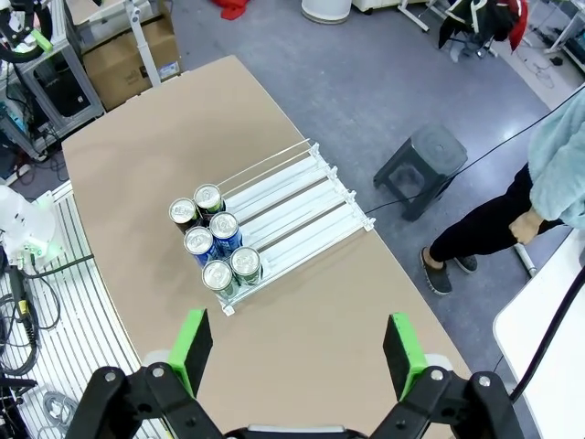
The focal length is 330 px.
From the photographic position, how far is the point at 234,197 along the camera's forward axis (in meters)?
0.747

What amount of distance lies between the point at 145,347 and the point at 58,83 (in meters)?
2.074

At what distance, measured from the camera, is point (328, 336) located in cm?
65.6

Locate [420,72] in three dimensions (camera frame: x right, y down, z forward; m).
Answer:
(0.968, -1.157, 2.154)

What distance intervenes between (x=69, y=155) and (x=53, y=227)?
0.747 feet

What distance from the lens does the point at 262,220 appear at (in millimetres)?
730

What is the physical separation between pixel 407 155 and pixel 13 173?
8.140 feet

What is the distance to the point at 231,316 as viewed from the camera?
660 millimetres

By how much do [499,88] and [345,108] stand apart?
1.501 meters

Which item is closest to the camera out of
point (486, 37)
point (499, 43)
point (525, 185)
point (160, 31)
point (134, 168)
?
point (134, 168)

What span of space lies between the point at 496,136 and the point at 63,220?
2.582 m

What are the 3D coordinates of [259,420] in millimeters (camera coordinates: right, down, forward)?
(-65, 392, 588)

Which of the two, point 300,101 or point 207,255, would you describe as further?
point 300,101

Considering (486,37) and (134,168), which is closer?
(134,168)

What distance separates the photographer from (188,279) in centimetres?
68.2

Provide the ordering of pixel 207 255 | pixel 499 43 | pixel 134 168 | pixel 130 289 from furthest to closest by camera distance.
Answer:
pixel 499 43
pixel 134 168
pixel 130 289
pixel 207 255

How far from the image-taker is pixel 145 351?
0.620m

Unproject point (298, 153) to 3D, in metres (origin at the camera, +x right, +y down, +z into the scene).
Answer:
(0.019, -0.183, 0.803)

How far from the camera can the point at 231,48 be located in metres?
2.090

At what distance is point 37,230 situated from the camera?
746 mm

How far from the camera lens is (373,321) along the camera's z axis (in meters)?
0.670

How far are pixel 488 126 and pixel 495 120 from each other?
132mm

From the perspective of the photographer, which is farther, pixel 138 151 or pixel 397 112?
pixel 397 112
